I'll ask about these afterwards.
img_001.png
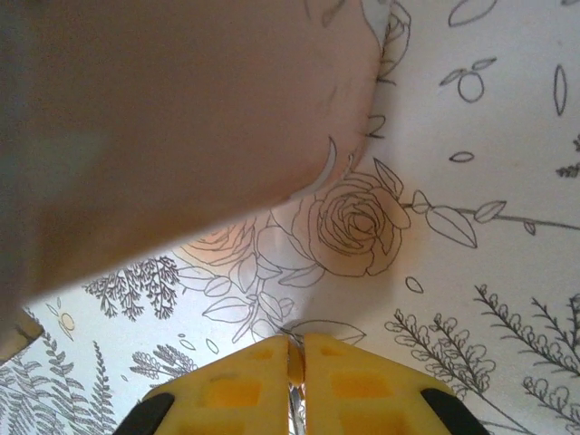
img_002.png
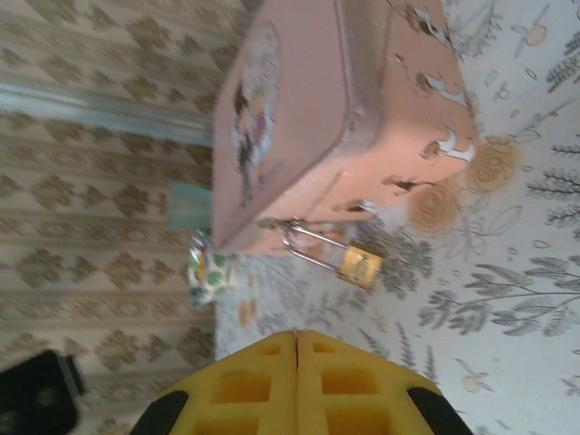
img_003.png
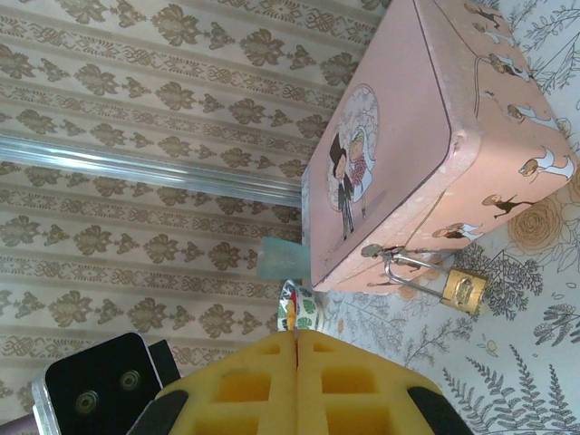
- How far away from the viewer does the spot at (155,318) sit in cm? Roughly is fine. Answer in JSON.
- {"answer_cm": 69}
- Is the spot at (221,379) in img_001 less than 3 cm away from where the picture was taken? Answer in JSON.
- {"answer": false}
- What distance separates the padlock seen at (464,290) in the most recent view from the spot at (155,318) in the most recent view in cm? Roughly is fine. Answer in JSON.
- {"answer_cm": 60}
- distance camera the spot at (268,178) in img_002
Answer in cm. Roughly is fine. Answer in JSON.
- {"answer_cm": 24}
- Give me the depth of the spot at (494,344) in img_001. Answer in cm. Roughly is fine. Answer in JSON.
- {"answer_cm": 8}
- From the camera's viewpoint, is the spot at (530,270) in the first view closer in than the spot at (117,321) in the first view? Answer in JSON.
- {"answer": true}
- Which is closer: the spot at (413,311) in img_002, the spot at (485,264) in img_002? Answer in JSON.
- {"answer": "spot at (485,264) in img_002"}
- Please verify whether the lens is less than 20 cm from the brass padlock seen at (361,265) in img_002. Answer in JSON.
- {"answer": false}
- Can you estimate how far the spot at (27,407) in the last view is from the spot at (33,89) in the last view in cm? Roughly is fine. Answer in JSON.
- {"answer_cm": 55}
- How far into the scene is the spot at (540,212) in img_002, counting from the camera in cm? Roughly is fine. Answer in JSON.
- {"answer_cm": 16}
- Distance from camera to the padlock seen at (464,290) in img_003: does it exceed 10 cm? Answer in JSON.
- {"answer": true}
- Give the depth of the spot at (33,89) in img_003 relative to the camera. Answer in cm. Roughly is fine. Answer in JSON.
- {"answer_cm": 64}
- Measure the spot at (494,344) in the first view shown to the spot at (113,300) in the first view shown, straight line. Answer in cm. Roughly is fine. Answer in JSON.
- {"answer_cm": 12}
